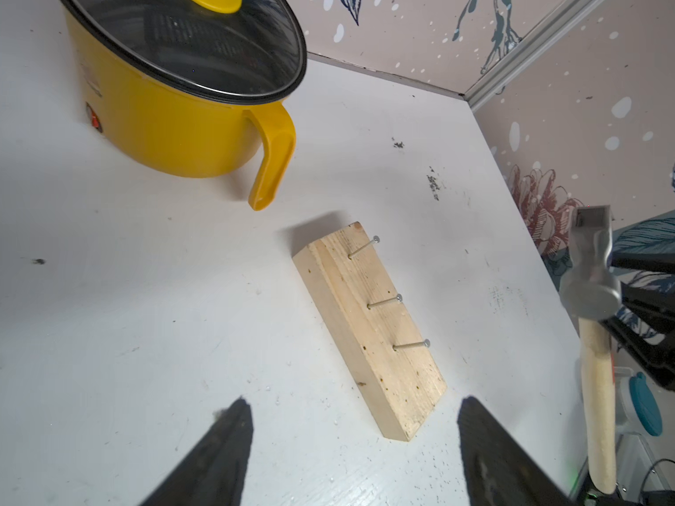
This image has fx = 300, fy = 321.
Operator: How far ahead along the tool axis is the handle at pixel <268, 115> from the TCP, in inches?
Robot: 7.1
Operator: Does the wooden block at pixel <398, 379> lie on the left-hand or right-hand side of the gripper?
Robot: right
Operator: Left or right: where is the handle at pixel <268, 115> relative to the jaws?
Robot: left
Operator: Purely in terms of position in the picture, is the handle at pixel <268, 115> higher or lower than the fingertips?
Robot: higher
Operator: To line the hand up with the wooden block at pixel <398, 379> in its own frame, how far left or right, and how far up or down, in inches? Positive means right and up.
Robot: 1.8, -6.4
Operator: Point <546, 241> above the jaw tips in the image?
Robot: yes
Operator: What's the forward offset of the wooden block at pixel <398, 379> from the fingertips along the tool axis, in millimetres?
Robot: 147
